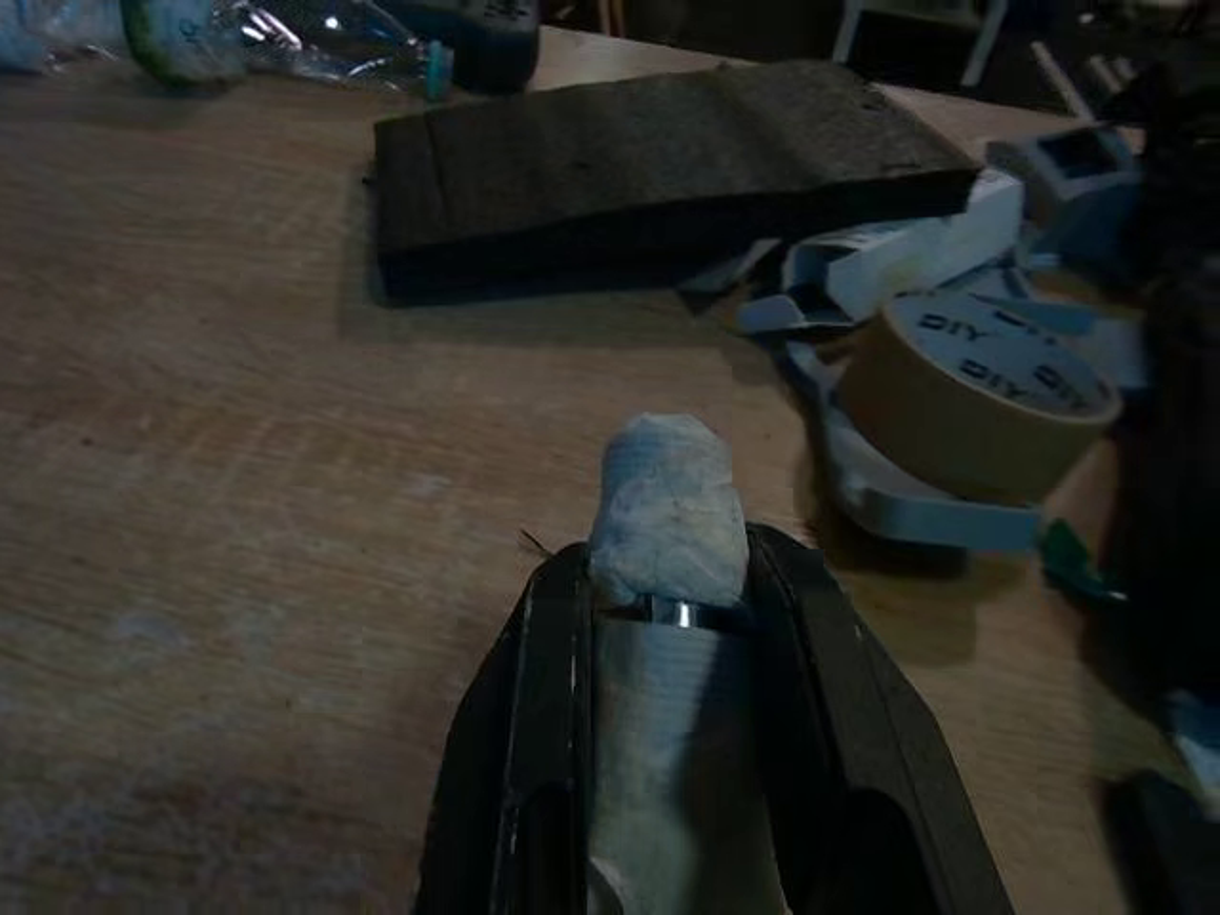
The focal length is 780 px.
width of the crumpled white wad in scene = 0.7 inches.
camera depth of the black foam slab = 11.5 inches.
